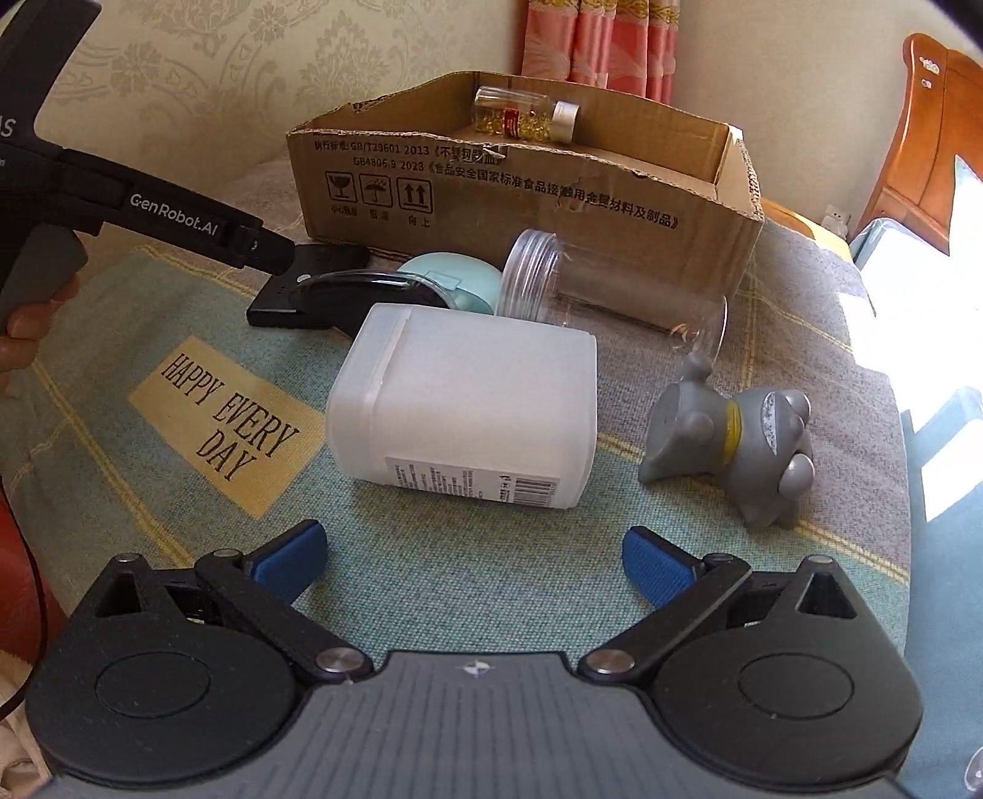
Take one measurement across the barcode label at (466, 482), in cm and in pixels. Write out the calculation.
Physical size ≈ 5.3 cm
Edges: (389, 473), (555, 493)
Size in the image = sqrt((555 - 389)^2 + (493 - 473)^2) = 167 px
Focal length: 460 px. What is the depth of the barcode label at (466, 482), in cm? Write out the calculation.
Distance = focal length * physical size / size in the image = 460 * 5.3 / 167 = 14.6 cm
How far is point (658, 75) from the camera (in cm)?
77.7
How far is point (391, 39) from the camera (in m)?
0.422
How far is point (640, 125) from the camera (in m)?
0.325
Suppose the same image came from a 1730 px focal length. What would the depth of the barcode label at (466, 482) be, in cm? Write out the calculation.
Distance = focal length * physical size / size in the image = 1730 * 5.3 / 167 = 54.9 cm
